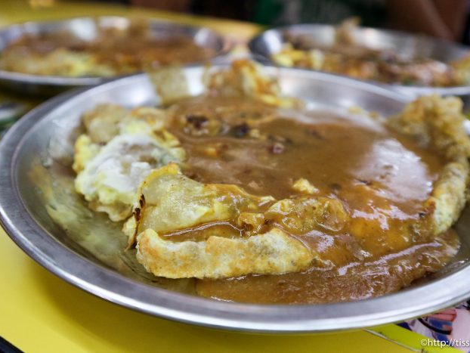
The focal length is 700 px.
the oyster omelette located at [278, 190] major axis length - 6.8in
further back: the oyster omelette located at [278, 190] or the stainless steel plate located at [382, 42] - The stainless steel plate
